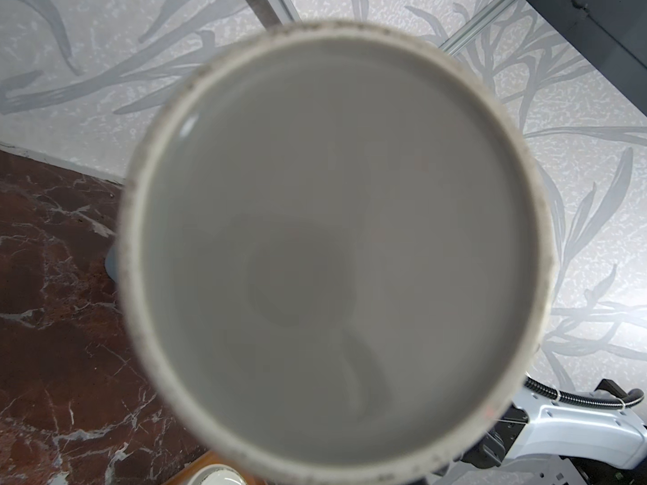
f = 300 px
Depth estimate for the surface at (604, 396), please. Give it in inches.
13.0 inches
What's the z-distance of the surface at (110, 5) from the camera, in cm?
39.3 centimetres
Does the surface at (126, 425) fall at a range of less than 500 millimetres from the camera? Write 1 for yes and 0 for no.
1
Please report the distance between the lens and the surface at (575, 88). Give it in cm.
68.3 centimetres
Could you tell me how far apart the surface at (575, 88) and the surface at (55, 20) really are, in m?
0.987 metres
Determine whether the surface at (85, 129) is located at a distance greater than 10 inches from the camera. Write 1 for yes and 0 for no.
1
